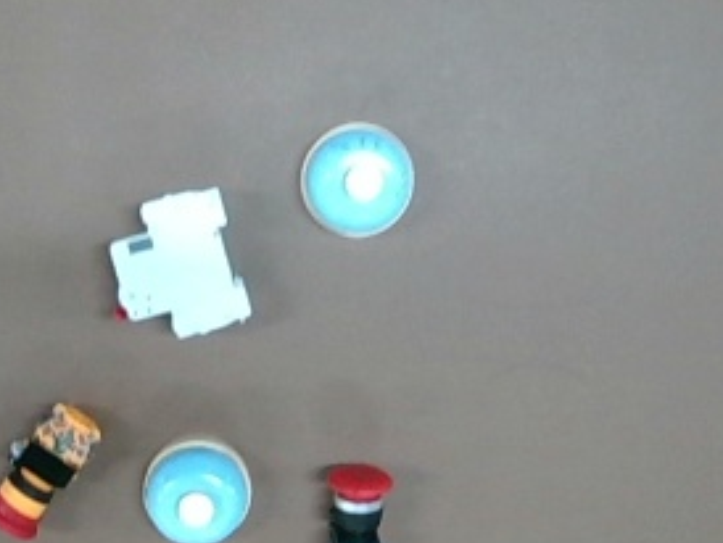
distance from camera to the point at (505,40) (inches)?

about 23.6 inches

I want to know how far the point at (283,75) is from the camera. (Unit: inches)

about 23.2 inches

At what distance from the camera does the point at (650,304) appear (inches)?

about 24.7 inches

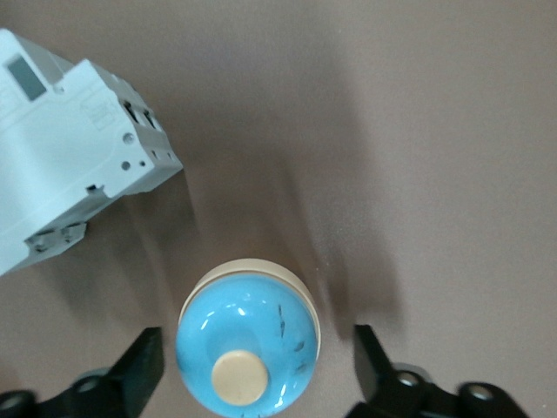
distance from camera to the point at (159,132) (inches)?

about 5.6 inches

I want to know how far the point at (64,56) is from the camera. (Unit: inches)

about 5.7 inches

At what distance from the camera does the point at (304,56) appear (inches)?

about 5.7 inches

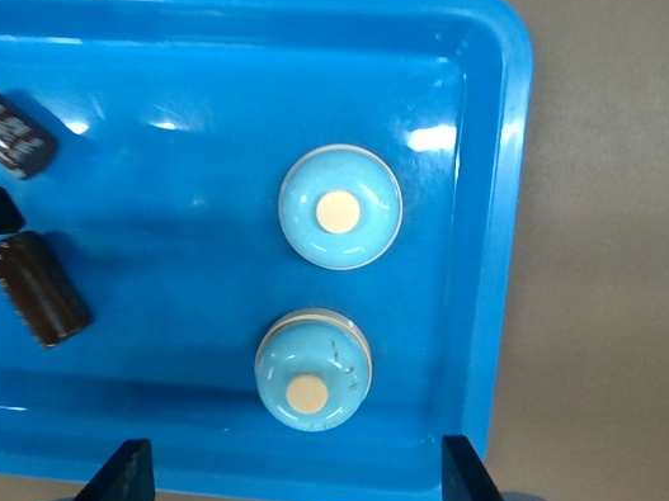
distance from camera to the point at (467,499) (inches)?

about 4.6 inches

I want to know how far the point at (667,373) is from the camera. (Unit: inches)

about 10.7 inches

At what distance from the camera does the point at (55,369) appear (inches)?

about 11.4 inches

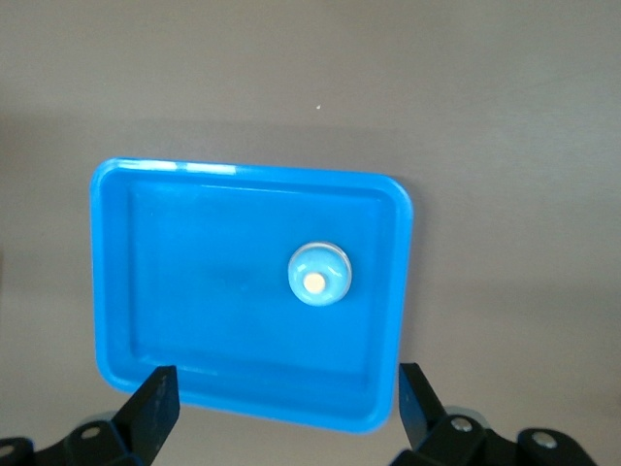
distance from camera to the point at (415,346) (inches)?

about 15.4 inches

I want to know how far the point at (202,289) is from the camera. (Unit: inches)

about 16.6 inches

At what distance from the camera does the point at (142,68) appear (inches)?

about 15.5 inches

